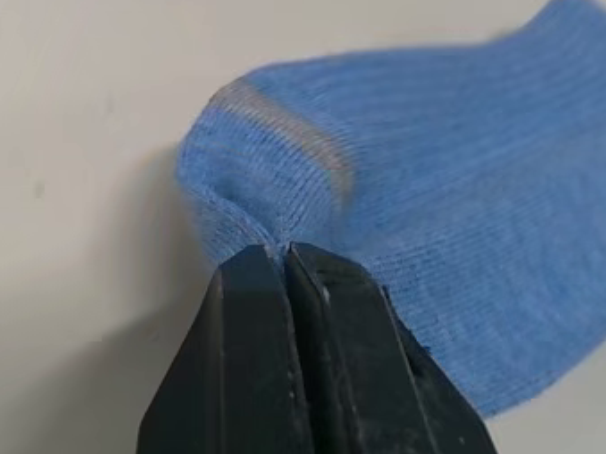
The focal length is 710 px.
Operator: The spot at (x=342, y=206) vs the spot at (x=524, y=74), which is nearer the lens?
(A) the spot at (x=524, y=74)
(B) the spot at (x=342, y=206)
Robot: (B)
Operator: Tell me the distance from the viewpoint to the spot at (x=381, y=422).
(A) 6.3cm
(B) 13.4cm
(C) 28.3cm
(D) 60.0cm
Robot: (A)
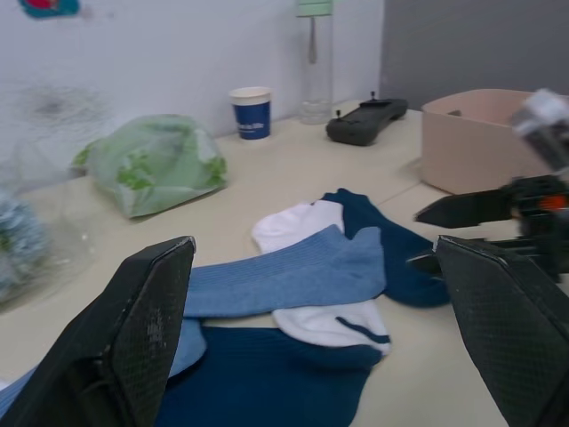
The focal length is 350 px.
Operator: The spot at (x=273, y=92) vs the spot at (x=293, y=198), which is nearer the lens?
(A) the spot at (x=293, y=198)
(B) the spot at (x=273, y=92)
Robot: (A)
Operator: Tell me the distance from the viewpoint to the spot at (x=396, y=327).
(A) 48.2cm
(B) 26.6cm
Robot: (B)
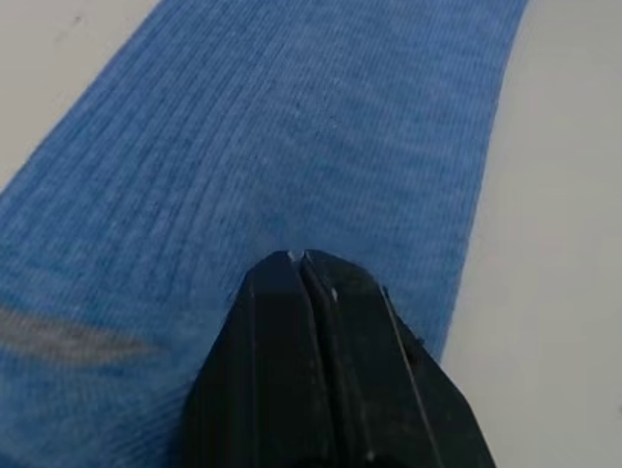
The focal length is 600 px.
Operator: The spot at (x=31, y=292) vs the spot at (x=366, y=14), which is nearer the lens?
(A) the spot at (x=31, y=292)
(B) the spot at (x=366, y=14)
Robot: (A)
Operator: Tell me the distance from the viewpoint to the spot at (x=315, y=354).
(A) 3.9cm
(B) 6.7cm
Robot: (B)
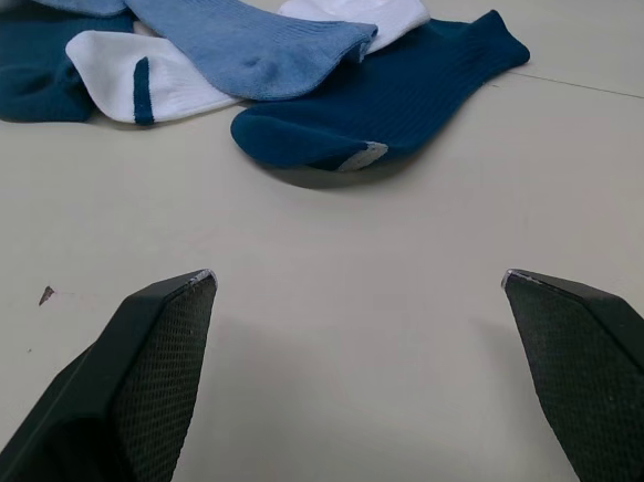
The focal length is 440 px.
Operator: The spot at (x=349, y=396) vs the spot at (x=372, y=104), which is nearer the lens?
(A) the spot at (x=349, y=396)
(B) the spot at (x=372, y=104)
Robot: (A)
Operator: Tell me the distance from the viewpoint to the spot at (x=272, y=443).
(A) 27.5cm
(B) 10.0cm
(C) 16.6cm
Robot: (B)
